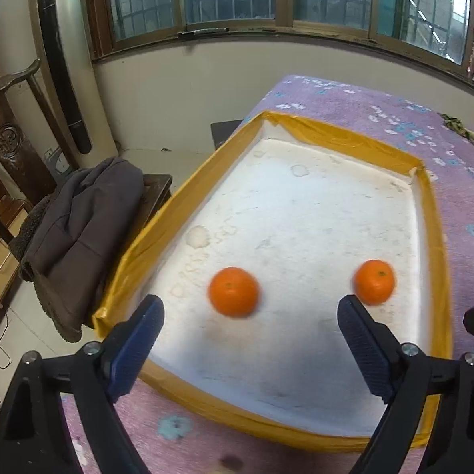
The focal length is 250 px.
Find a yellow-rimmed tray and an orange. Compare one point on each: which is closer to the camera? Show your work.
Yellow-rimmed tray: pixel (299, 200), depth ≈ 24.7 cm
Orange: pixel (232, 290), depth ≈ 15.1 cm
Depths: 15.1 < 24.7
Answer: orange
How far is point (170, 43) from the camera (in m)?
1.089
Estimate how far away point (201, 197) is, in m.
0.226
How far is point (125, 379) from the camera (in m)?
0.065
